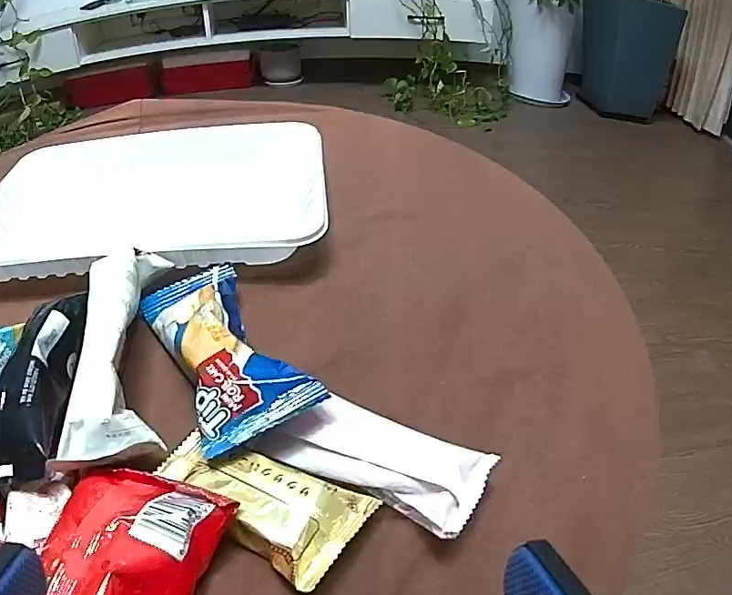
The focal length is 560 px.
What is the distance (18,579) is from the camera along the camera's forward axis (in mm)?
75

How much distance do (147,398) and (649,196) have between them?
5.900 ft

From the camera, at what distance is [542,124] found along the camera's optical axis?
201.4 centimetres

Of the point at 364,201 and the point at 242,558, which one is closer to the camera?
the point at 242,558

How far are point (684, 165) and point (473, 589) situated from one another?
2.244 metres

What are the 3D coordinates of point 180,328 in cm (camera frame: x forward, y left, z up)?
(27.3, 9.4, -1.5)

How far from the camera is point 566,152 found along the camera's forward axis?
183.2 cm

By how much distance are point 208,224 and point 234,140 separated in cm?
13.2

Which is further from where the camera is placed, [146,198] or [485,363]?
[146,198]

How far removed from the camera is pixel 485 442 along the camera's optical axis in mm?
257

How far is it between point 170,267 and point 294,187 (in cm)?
12.3

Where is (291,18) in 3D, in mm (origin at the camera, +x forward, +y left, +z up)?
(2020, 249, 1127)

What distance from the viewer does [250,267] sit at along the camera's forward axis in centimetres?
35.7

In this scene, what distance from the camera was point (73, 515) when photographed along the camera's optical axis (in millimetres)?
185

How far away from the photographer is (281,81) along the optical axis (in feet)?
6.939

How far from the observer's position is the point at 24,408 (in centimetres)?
21.3

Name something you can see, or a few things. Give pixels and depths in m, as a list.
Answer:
- long white packet (390,459): 0.223 m
- gold packet (299,519): 0.204 m

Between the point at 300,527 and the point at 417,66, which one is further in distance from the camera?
the point at 417,66
